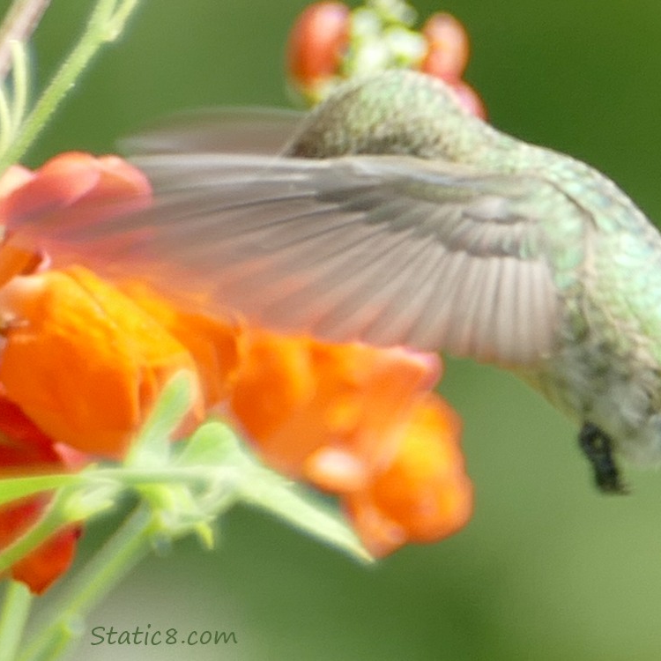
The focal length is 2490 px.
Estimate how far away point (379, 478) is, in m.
0.24
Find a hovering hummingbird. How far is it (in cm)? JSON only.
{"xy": [486, 290], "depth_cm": 25.4}
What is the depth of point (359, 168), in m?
0.24
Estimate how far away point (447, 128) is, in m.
0.27
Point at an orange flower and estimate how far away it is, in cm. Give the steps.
Location: (359, 433)
Endpoints: (249, 348), (468, 516)
Span in the image = √((468 − 249)² + (516 − 348)²) = 276 px
True span ≈ 2.6 cm
Depth = focal length × true span ÷ span in the image = 2490 × 2.6 ÷ 276 = 23.5 cm
